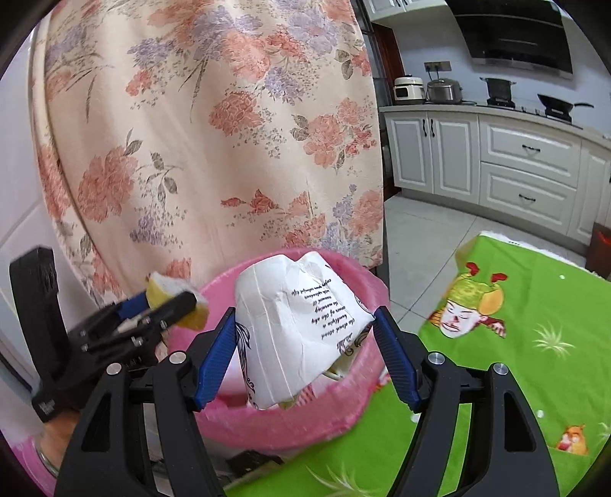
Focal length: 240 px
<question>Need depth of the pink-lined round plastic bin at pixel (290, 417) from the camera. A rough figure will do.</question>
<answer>14 cm.</answer>
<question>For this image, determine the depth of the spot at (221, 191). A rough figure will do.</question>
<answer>Around 36 cm.</answer>
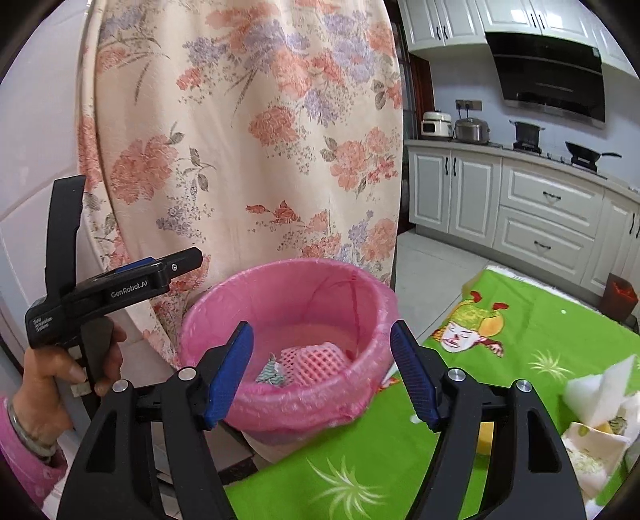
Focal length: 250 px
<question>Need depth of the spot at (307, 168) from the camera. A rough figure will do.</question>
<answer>40 cm.</answer>
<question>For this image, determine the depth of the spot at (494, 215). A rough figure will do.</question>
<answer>Around 133 cm.</answer>
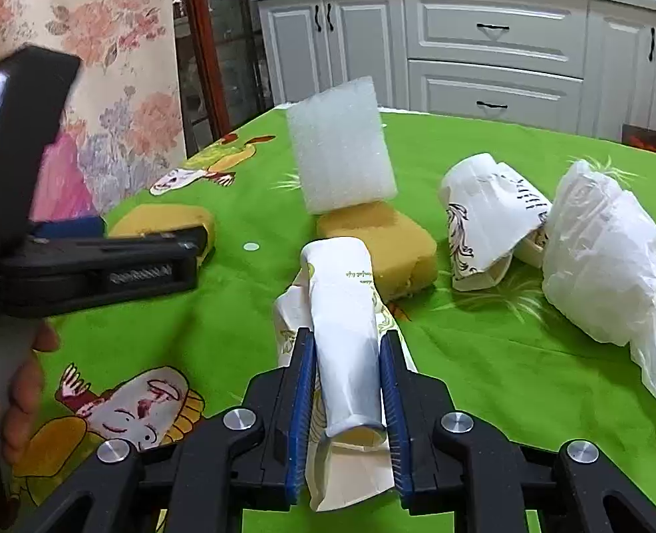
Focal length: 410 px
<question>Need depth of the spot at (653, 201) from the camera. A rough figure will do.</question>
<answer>25 cm.</answer>
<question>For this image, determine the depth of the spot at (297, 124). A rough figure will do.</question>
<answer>Around 22 cm.</answer>
